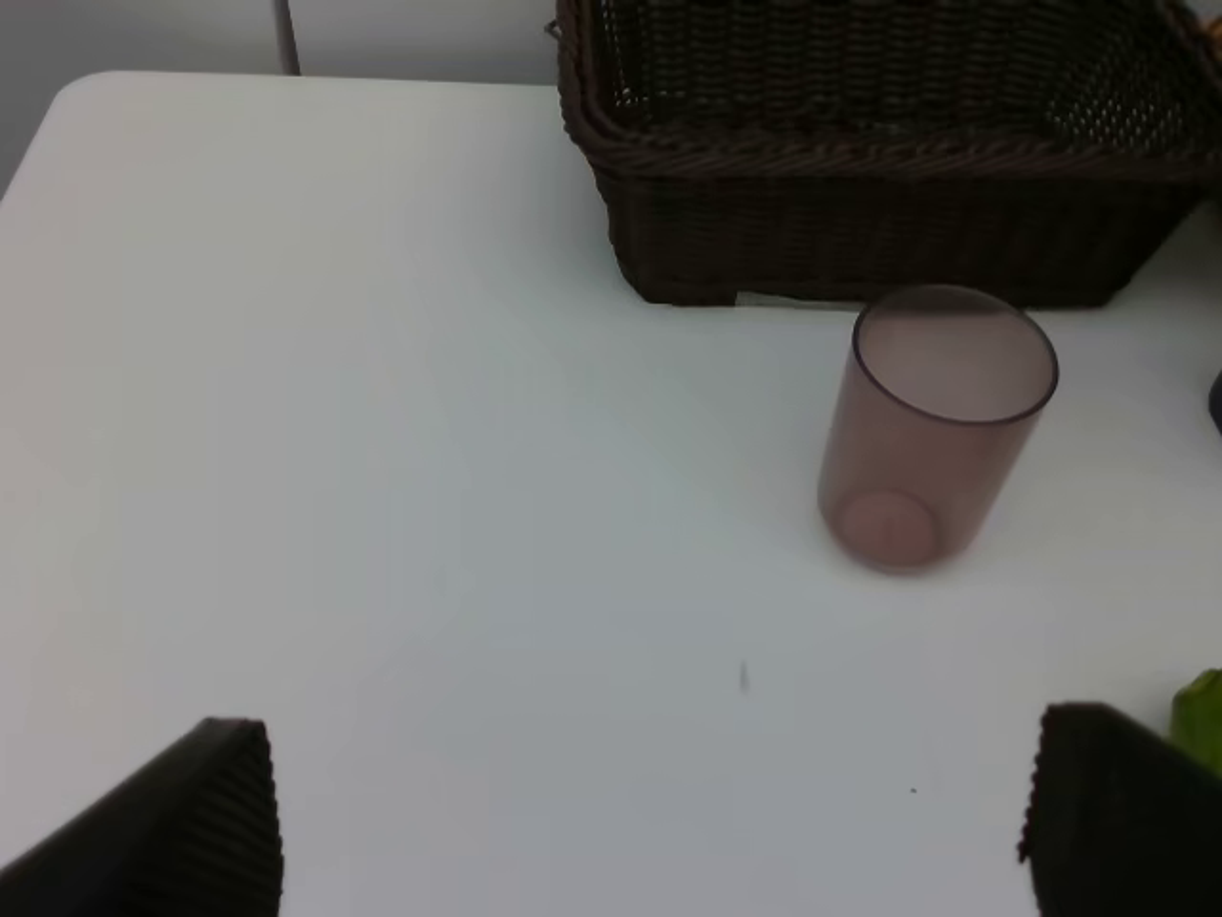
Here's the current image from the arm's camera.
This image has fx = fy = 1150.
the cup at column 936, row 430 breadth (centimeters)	6.4
